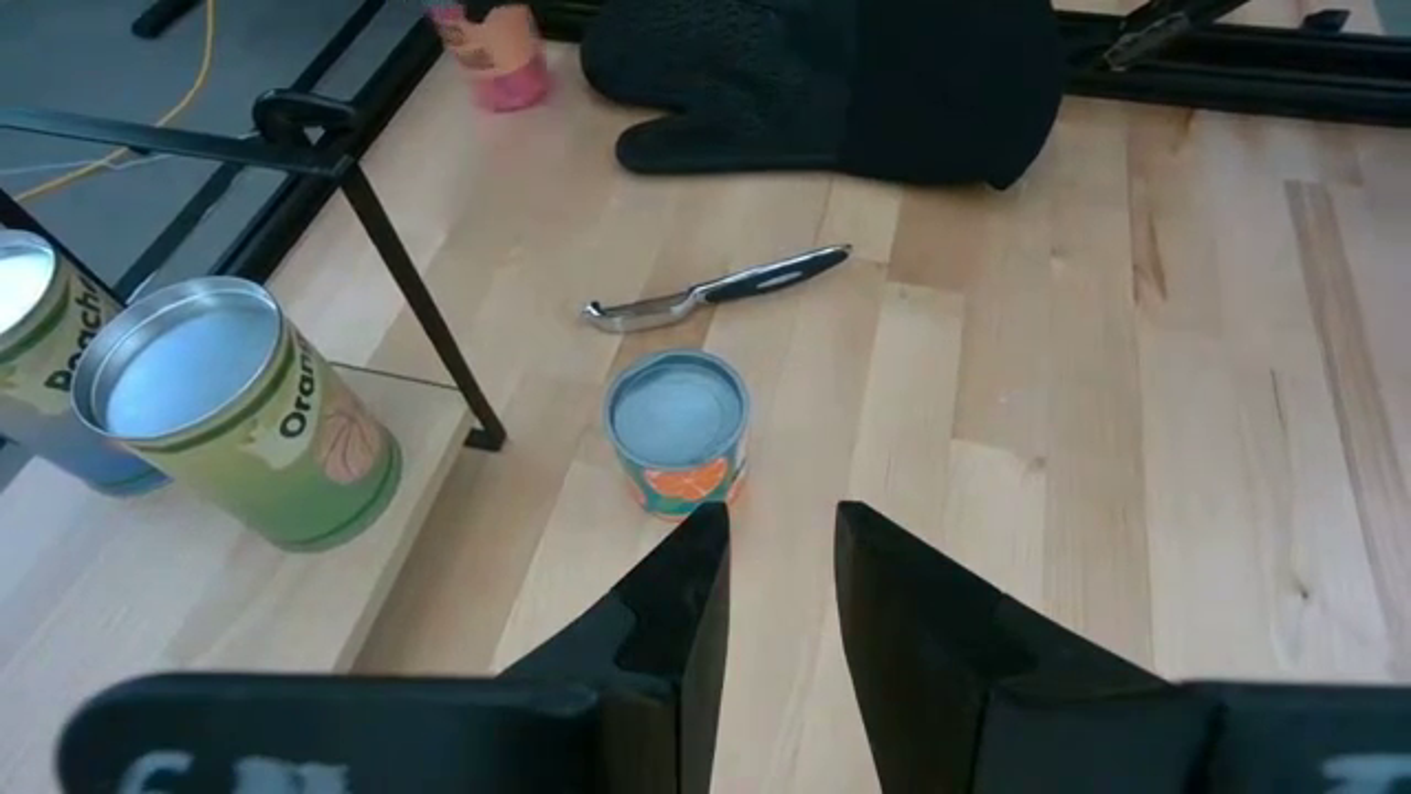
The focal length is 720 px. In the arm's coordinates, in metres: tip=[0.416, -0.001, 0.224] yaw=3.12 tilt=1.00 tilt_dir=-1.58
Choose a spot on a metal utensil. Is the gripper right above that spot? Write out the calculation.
Metal utensil: pixel (717, 287)
Spot straight below the gripper: (750, 788)
Offset right in the picture ≈ -0.011 m
Offset up in the picture ≈ 0.253 m
Picture right, in the arm's axes = (cos(yaw), sin(yaw)) = (cos(3.12), sin(3.12)) = (-1.000, 0.022)
Picture up, in the arm's axes = (-sin(yaw), cos(yaw)) = (-0.022, -1.000)
Move = offset right × picture right + offset up × picture up = -0.011 × (-1.000, 0.022) + 0.253 × (-0.022, -1.000) = (0.005, -0.253) m
Goal = tip + move = (0.416, -0.001) + (0.005, -0.253) = (0.421, -0.254) m
Distance to move = √(0.005² + (-0.253)²) = 0.253 m
Lined up (within 0.02 m)? 0.253 ≥ 0.02, so no
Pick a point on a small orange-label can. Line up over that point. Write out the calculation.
Small orange-label can: pixel (677, 431)
Spot straight below the gripper: (750, 788)
Offset right in the picture ≈ -0.029 m
Offset up in the picture ≈ 0.132 m
Picture right, in the arm's axes = (cos(yaw), sin(yaw)) = (cos(3.12), sin(3.12)) = (-1.000, 0.022)
Picture up, in the arm's axes = (-sin(yaw), cos(yaw)) = (-0.022, -1.000)
Move = offset right × picture right + offset up × picture up = -0.029 × (-1.000, 0.022) + 0.132 × (-0.022, -1.000) = (0.026, -0.133) m
Goal = tip + move = (0.416, -0.001) + (0.026, -0.133) = (0.442, -0.134) m
Distance to move = √(0.026² + (-0.133)²) = 0.136 m
Lined up before moving (within 0.02 m)? 0.136 ≥ 0.02, so no
